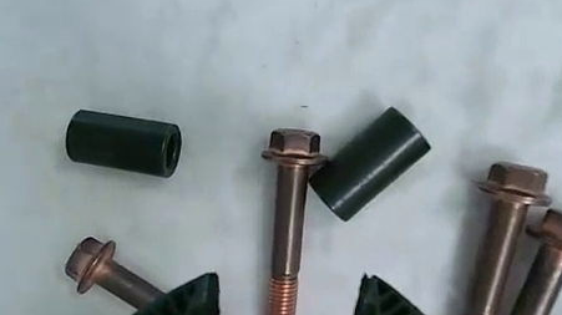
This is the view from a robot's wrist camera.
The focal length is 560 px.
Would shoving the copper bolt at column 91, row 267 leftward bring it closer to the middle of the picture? no
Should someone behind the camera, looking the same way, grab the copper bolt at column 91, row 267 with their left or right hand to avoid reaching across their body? left
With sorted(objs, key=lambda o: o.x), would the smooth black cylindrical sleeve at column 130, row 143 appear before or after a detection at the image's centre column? before
